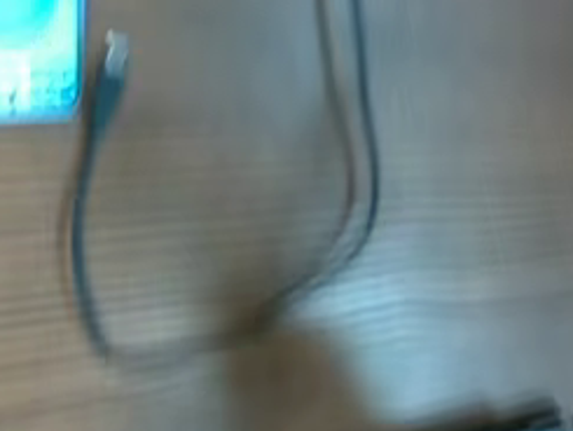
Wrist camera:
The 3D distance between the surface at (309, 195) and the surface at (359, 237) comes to 5 cm.
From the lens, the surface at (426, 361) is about 50 cm away.
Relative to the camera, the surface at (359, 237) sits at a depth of 43 cm.
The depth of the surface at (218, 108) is 36 cm.
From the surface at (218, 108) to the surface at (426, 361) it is 23 cm.
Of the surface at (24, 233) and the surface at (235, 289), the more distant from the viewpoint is the surface at (235, 289).
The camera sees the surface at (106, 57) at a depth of 32 cm.
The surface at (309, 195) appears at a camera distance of 41 cm.
